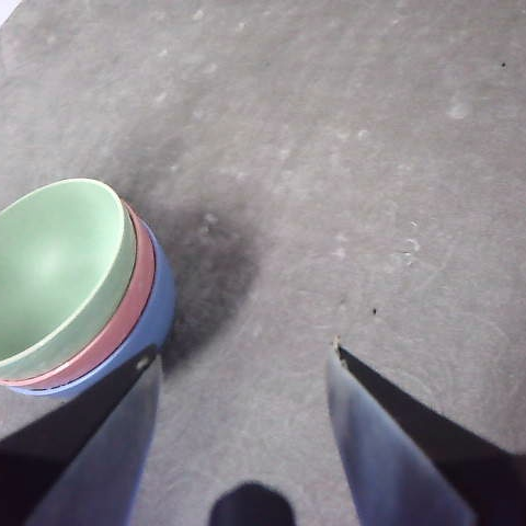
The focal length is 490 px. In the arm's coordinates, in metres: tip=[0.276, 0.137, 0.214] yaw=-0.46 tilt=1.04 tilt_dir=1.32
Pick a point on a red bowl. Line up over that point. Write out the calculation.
Red bowl: at (129, 311)
Spot straight below the gripper: (355, 502)
Gap right in the image ≈ -0.113 m
Gap up in the image ≈ 0.097 m
Image right, in the arm's axes = (cos(yaw), sin(yaw)) = (cos(-0.46), sin(-0.46)) = (0.896, -0.444)
Image up, in the arm's axes = (-sin(yaw), cos(yaw)) = (0.444, 0.896)
Move = gap right × image right + gap up × image up = -0.113 × (0.896, -0.444) + 0.097 × (0.444, 0.896) = (-0.058, 0.137) m
Goal = tip + move = (0.276, 0.137) + (-0.058, 0.137) = (0.218, 0.274) m
Distance to move = √((-0.058)² + 0.137²) = 0.149 m
Lined up already (within 0.02 m)? 0.149 ≥ 0.02, so no
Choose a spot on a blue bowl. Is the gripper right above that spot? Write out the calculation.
Blue bowl: at (151, 329)
Spot straight below the gripper: (355, 502)
Gap right in the image ≈ -0.112 m
Gap up in the image ≈ 0.098 m
Image right, in the arm's axes = (cos(yaw), sin(yaw)) = (cos(-0.46), sin(-0.46)) = (0.896, -0.444)
Image up, in the arm's axes = (-sin(yaw), cos(yaw)) = (0.444, 0.896)
Move = gap right × image right + gap up × image up = -0.112 × (0.896, -0.444) + 0.098 × (0.444, 0.896) = (-0.057, 0.138) m
Goal = tip + move = (0.276, 0.137) + (-0.057, 0.138) = (0.219, 0.275) m
Distance to move = √((-0.057)² + 0.138²) = 0.149 m
Lined up (within 0.02 m)? 0.149 ≥ 0.02, so no
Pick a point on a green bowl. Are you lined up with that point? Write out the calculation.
Green bowl: at (36, 284)
Spot straight below the gripper: (355, 502)
Gap right in the image ≈ -0.223 m
Gap up in the image ≈ 0.159 m
Image right, in the arm's axes = (cos(yaw), sin(yaw)) = (cos(-0.46), sin(-0.46)) = (0.896, -0.444)
Image up, in the arm's axes = (-sin(yaw), cos(yaw)) = (0.444, 0.896)
Move = gap right × image right + gap up × image up = -0.223 × (0.896, -0.444) + 0.159 × (0.444, 0.896) = (-0.129, 0.241) m
Goal = tip + move = (0.276, 0.137) + (-0.129, 0.241) = (0.147, 0.378) m
Distance to move = √((-0.129)² + 0.241²) = 0.273 m
Lined up (within 0.02 m)? 0.273 ≥ 0.02, so no
